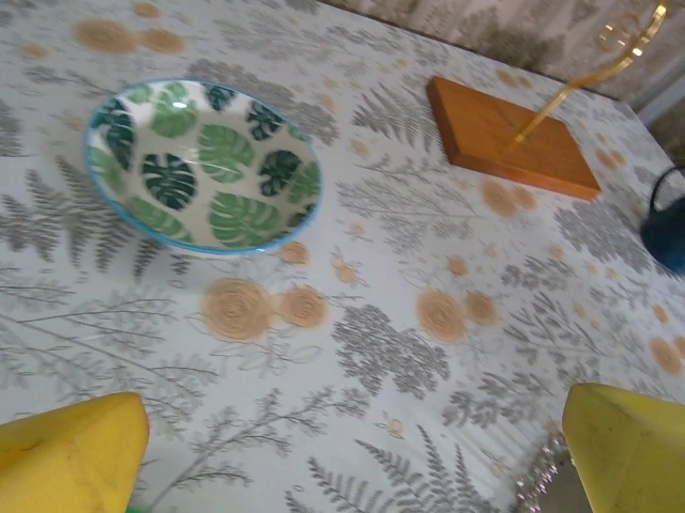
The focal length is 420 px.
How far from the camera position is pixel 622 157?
2.016ft

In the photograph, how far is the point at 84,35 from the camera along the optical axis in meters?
0.304

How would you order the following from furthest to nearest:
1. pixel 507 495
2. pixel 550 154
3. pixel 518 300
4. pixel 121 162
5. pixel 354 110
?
pixel 550 154 → pixel 354 110 → pixel 518 300 → pixel 507 495 → pixel 121 162

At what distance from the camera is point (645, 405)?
0.077 m

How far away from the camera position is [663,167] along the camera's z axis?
0.664 metres

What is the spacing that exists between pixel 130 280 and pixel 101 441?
166mm

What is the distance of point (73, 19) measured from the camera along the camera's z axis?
1.012ft

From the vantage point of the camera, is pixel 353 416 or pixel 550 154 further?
pixel 550 154

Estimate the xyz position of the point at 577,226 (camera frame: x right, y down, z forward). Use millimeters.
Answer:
(255, -34, 456)

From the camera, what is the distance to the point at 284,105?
1.172ft

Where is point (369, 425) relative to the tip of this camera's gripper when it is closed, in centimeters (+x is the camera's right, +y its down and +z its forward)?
(1.2, 6.3, 14.7)

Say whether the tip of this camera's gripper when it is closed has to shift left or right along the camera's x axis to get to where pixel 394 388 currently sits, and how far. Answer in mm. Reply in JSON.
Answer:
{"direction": "right", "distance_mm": 28}

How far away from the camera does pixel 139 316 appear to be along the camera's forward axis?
21.9 cm

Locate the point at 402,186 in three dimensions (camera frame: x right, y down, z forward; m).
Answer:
(0.050, -0.062, 0.366)

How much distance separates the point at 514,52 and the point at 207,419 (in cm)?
65.5

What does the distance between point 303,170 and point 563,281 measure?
0.279 metres

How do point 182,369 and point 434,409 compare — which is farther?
point 434,409

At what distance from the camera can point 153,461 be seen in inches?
7.45

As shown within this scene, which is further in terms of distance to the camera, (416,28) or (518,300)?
(416,28)

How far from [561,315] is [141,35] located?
0.421m

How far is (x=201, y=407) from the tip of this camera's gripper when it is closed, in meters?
0.144

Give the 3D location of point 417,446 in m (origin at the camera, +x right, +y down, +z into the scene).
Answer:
(0.043, 0.112, 0.246)

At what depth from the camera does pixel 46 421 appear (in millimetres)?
77

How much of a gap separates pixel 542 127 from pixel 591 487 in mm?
509

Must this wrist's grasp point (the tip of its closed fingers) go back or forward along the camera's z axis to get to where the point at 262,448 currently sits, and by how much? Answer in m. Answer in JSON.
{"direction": "forward", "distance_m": 0.117}

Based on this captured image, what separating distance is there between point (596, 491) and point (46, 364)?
21.8cm

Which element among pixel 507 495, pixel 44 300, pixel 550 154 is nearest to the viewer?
pixel 44 300
